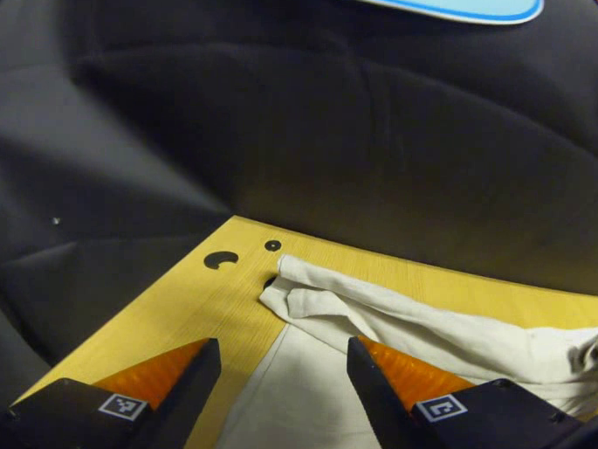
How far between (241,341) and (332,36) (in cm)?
32.8

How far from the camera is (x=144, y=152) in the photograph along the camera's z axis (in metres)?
0.354

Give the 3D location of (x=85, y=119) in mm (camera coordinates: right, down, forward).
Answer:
(-311, -174, 293)

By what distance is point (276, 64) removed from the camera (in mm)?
227

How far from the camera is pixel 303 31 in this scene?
19.4cm

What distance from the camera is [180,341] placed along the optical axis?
8.77 inches

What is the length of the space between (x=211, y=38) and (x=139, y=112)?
16.0cm

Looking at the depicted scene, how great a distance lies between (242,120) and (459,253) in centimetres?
35.2

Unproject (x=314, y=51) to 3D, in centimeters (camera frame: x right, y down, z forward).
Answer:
(1.7, -17.8, 20.8)

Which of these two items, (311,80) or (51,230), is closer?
(311,80)

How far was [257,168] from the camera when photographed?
347mm

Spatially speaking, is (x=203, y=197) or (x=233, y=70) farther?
(x=203, y=197)

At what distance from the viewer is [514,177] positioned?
0.237 m

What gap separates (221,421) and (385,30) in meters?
0.385

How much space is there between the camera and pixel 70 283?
1.168 ft

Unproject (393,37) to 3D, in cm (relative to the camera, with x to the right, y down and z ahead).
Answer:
(8.4, -17.9, 17.8)

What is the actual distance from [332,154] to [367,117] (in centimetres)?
6.5

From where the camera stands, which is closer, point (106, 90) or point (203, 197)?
point (106, 90)

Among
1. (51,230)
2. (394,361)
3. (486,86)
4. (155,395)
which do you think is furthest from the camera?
(51,230)

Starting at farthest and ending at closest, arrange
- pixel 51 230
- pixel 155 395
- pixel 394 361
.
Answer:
pixel 51 230 > pixel 394 361 > pixel 155 395

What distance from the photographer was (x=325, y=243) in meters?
0.413

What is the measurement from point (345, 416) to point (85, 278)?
18.01 inches

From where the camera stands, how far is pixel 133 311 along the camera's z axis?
242mm
